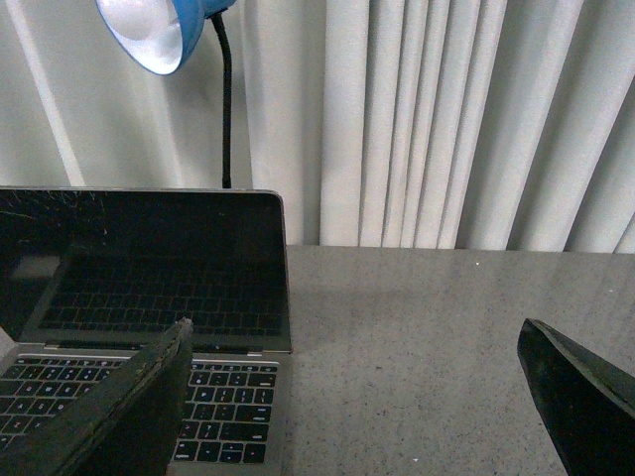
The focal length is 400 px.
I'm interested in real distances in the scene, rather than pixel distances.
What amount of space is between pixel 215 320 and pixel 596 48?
0.563 metres

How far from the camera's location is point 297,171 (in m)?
0.582

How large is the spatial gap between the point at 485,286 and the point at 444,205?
133 mm

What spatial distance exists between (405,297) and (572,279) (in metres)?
0.258

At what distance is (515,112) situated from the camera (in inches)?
20.90

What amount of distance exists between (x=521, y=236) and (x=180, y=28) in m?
0.583

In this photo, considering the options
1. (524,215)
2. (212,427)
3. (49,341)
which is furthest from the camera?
(524,215)

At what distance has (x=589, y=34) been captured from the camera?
49.2cm

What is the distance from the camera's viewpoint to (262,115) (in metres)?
0.523

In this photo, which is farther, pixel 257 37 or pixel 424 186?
pixel 424 186

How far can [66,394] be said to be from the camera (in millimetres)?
385

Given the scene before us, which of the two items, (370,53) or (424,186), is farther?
(424,186)

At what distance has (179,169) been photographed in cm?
56.9

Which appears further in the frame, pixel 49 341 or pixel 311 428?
pixel 49 341

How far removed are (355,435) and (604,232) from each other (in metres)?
0.529

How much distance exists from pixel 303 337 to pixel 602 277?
1.490ft

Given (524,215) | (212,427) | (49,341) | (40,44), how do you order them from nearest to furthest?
(212,427) < (49,341) < (40,44) < (524,215)

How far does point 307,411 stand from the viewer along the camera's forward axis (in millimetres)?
376

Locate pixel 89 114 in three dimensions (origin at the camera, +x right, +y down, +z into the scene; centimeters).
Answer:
(-32.0, -18.0, 54.9)

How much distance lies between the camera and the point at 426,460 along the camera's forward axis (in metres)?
0.335

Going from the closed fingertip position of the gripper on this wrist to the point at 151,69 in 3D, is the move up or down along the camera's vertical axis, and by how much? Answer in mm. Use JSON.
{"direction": "up", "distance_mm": 194}

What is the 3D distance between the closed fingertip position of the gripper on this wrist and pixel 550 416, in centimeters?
4.9

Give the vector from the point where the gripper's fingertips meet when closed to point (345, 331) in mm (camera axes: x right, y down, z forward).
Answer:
(25, 84, 371)

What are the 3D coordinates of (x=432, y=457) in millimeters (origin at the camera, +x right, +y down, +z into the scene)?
(98, 185, 337)

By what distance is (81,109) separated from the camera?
1.770 ft

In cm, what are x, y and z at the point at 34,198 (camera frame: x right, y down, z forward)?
(-21.9, -3.4, 30.2)

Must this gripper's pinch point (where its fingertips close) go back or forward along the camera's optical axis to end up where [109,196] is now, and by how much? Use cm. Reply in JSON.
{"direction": "forward", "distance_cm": 19.7}
